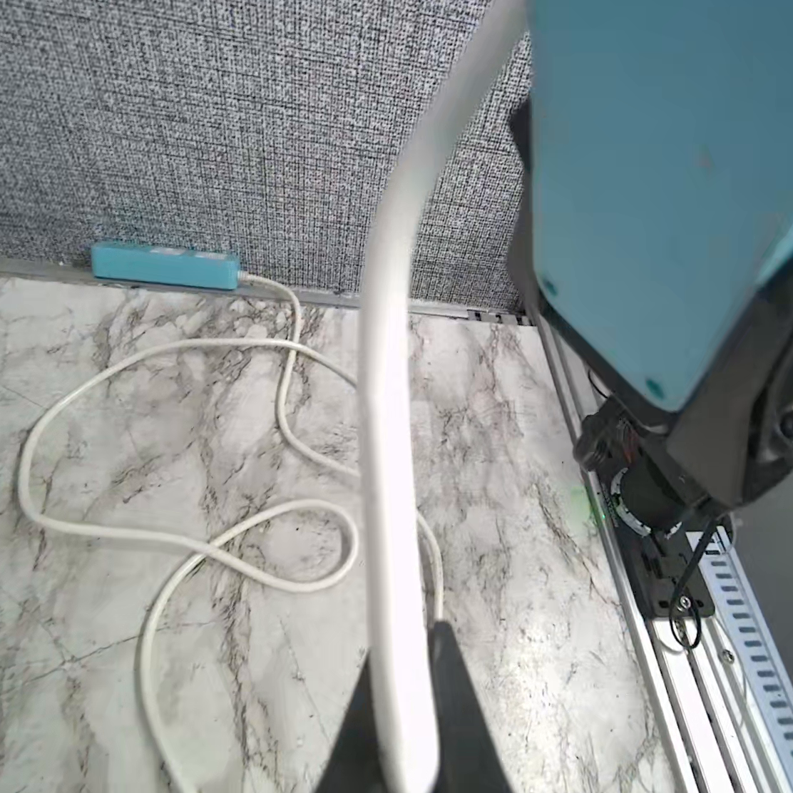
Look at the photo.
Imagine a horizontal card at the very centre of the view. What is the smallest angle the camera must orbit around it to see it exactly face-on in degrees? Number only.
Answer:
38
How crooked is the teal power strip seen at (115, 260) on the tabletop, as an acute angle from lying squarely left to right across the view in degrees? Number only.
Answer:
6
